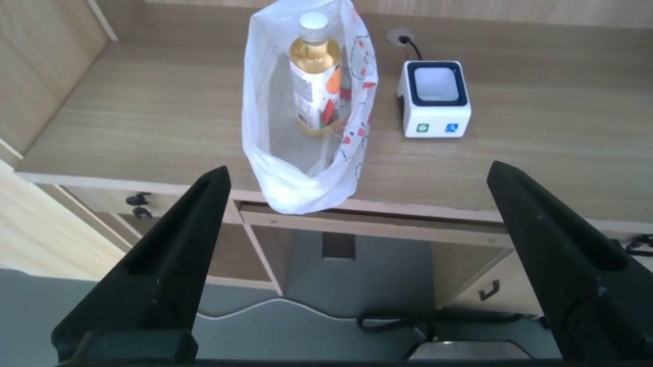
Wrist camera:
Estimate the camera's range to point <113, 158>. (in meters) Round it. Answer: Maybe 0.51 m.
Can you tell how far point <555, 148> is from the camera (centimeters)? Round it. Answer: It's 52 cm away.
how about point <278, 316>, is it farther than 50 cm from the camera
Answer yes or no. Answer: yes
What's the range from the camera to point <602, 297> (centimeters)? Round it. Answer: It's 7 cm away.
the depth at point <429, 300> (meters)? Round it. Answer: The depth is 1.08 m.
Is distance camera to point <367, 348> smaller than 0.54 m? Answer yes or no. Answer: no
